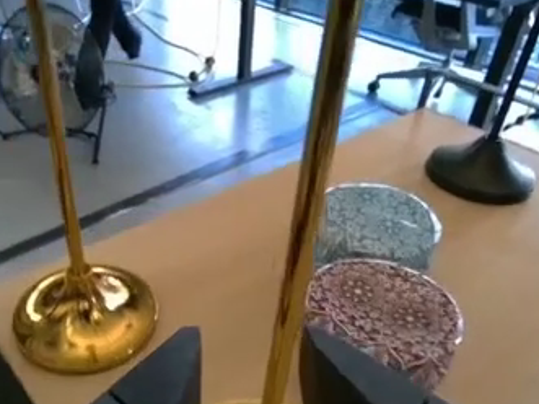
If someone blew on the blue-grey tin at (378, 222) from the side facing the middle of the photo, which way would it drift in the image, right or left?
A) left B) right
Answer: B)
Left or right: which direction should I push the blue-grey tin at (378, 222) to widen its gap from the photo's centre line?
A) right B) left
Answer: A)
